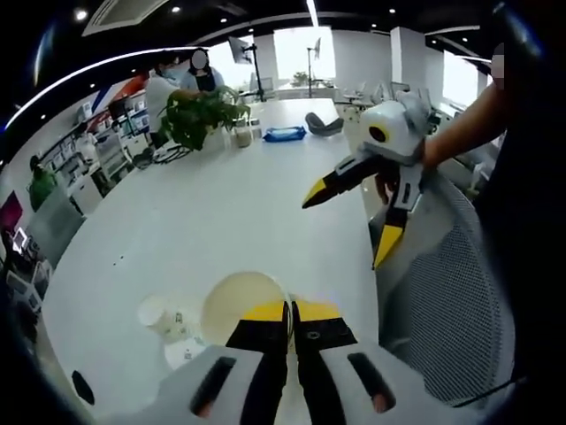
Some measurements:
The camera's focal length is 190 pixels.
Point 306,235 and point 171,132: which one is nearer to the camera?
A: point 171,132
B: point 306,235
B
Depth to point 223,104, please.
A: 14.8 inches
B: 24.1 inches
B
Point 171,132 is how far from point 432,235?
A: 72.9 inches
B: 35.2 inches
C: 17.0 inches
B
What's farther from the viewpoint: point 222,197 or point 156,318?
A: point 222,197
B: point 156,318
A
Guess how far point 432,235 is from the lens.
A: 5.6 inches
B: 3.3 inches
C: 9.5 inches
C
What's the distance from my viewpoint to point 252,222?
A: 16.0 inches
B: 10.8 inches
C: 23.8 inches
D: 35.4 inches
A
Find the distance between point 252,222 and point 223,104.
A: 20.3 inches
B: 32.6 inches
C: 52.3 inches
A
